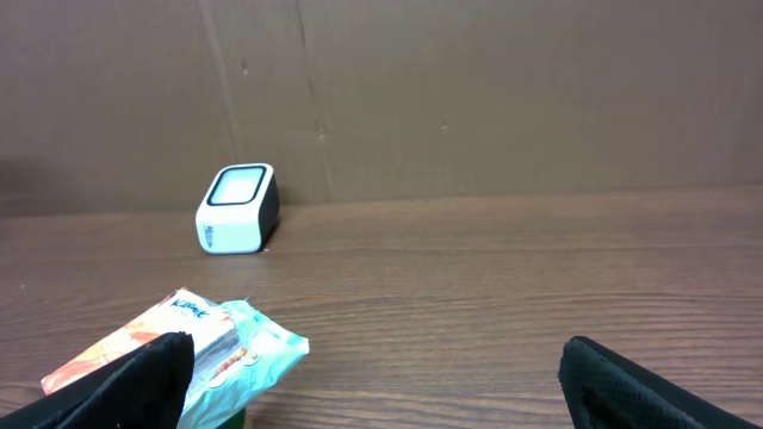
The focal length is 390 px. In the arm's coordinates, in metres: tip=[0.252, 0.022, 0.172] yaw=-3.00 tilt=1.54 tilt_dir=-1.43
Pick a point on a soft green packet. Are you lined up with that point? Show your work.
Soft green packet: pixel (279, 346)
Going straight down, the gripper lands: below the image
Error right in the image ≈ -0.061 m
Error up in the image ≈ 0.084 m
Image right, in the arm's axes = (cos(yaw), sin(yaw)) = (cos(-3.00), sin(-3.00)) = (-0.990, -0.141)
Image up, in the arm's axes = (-sin(yaw), cos(yaw)) = (0.141, -0.990)
Move = error right * image right + error up * image up = -0.061 * (-0.990, -0.141) + 0.084 * (0.141, -0.990) = (0.072, -0.075) m
Goal = tip + move = (0.252, 0.022) + (0.072, -0.075) = (0.324, -0.053) m
Length of the move = sqrt(0.072^2 + (-0.075)^2) = 0.104 m
Lined up (within 0.02 m)? 0.104 >= 0.02, so no
